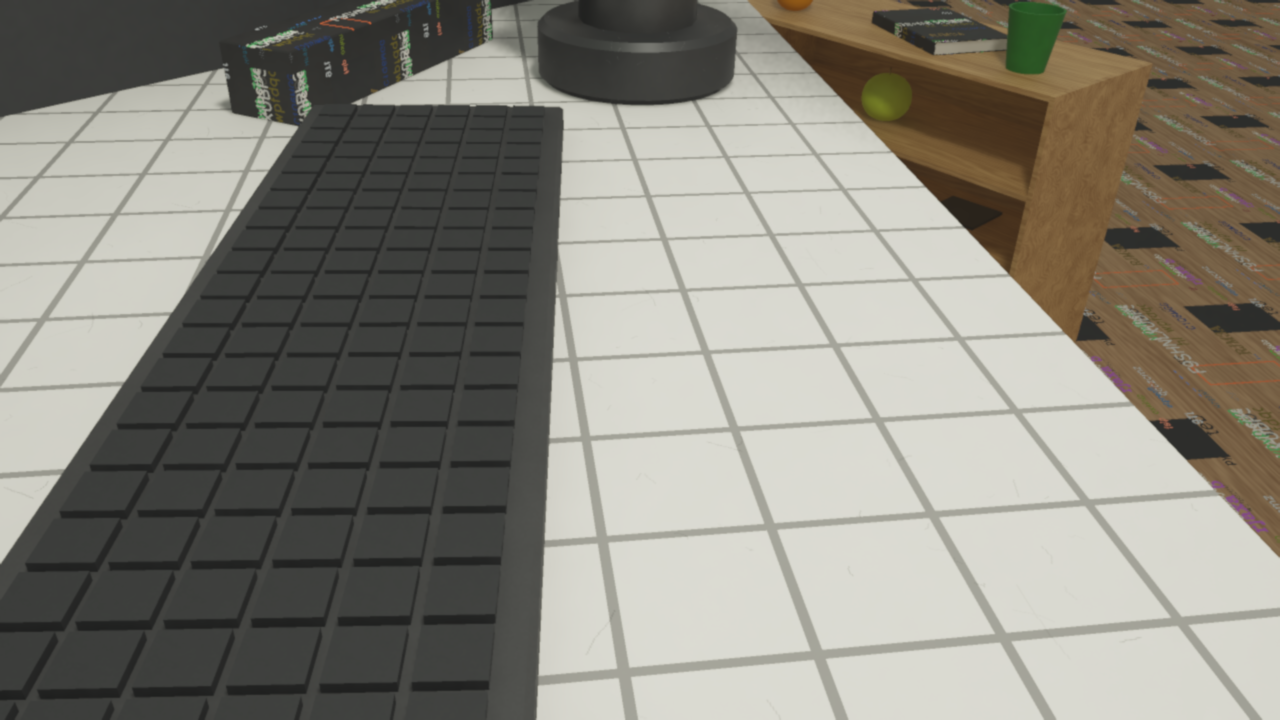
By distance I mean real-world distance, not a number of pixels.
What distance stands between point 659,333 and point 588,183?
0.470ft

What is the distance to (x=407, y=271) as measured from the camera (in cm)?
38.0

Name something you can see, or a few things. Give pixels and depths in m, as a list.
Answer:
- box [345,53]: 0.574 m

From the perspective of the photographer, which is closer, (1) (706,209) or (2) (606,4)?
(1) (706,209)

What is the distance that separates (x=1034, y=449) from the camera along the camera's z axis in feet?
1.063

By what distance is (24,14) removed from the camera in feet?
1.799

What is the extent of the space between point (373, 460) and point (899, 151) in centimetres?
130.2

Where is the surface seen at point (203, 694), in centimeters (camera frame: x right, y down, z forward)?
(-9.1, 6.9, 21.9)

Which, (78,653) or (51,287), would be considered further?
(51,287)

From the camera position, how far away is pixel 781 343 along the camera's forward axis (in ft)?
1.231

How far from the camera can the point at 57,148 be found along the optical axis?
521 mm

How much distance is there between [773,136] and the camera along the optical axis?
0.559 m

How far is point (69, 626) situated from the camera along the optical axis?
23.5 centimetres

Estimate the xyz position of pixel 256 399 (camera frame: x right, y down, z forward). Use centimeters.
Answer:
(-11.3, 1.2, 31.0)

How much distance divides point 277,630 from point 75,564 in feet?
0.188

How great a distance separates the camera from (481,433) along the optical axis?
0.296 meters

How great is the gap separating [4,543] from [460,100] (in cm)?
38.1

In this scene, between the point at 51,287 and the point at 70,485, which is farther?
the point at 51,287
